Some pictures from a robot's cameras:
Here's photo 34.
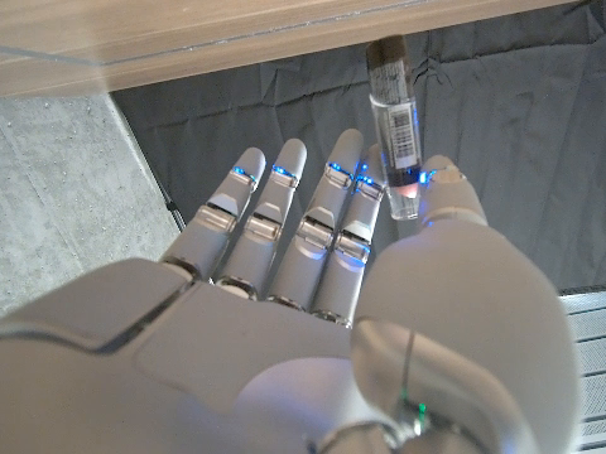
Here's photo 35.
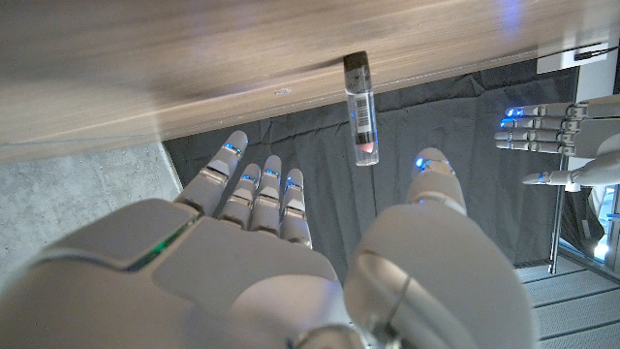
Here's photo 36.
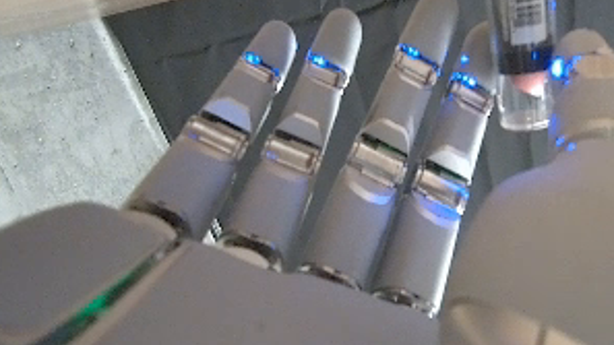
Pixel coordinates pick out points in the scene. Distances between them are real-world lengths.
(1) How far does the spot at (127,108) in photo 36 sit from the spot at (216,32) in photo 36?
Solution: 8.2 inches
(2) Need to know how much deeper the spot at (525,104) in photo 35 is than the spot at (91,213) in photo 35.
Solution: 9.9 inches
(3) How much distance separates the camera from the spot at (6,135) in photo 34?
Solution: 21.4 inches
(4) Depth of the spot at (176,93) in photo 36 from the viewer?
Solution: 36.3 inches
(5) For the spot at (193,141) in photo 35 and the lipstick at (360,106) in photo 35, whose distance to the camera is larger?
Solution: The spot at (193,141) in photo 35
